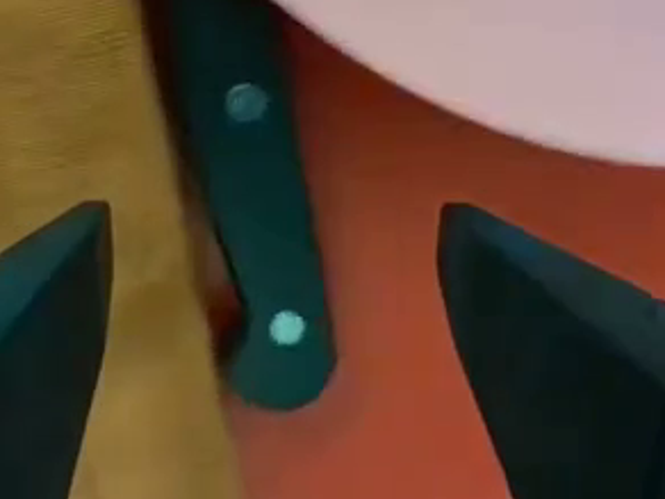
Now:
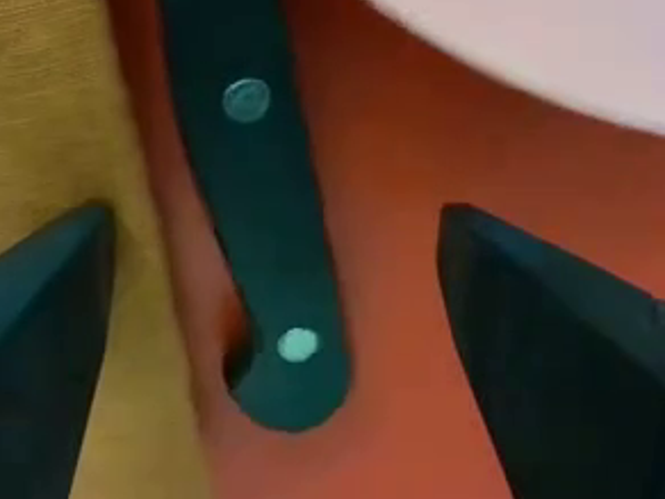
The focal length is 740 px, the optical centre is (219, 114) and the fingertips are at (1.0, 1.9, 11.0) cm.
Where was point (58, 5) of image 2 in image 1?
[95, 8]
